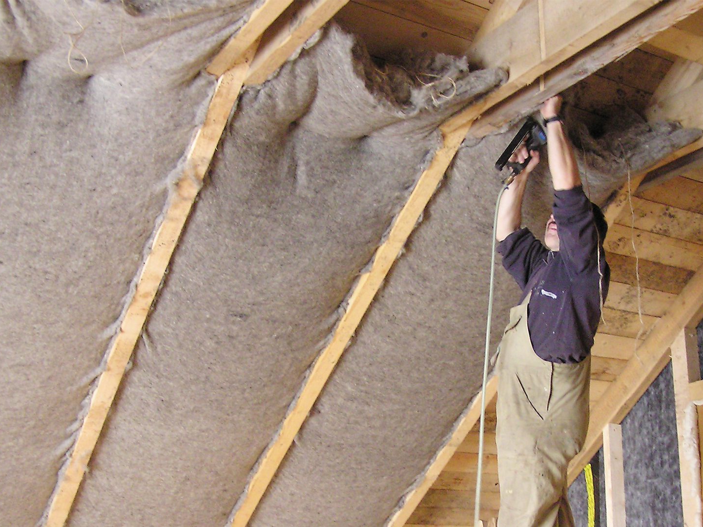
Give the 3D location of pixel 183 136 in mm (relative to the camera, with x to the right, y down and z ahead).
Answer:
(-434, -328, 2032)

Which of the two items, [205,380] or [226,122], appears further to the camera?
[205,380]

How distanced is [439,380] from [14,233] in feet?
4.86

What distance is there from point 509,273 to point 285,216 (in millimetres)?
716

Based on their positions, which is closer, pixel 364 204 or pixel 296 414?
pixel 364 204

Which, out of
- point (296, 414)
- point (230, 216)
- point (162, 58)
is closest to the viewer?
point (162, 58)

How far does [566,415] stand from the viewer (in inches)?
85.0

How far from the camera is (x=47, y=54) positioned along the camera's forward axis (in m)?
1.82

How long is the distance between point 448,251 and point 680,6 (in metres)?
1.05

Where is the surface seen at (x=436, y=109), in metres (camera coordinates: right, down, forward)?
(0.22, -0.40, 2.02)

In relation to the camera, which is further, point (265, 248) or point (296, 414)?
point (296, 414)

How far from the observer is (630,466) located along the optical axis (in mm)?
3507

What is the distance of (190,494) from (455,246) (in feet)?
4.51

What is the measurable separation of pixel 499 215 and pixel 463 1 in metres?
0.64

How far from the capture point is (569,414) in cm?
216

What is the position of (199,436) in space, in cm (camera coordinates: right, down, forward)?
(-52, 60, 271)

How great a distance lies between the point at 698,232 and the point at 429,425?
1323mm

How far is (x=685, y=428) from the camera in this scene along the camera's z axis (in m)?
3.20

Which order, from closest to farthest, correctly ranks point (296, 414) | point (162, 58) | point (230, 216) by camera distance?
point (162, 58), point (230, 216), point (296, 414)

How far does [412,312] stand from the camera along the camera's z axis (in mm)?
2560

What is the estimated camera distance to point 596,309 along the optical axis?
2102 millimetres

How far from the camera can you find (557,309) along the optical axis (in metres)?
2.13

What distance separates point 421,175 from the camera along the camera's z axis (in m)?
2.26
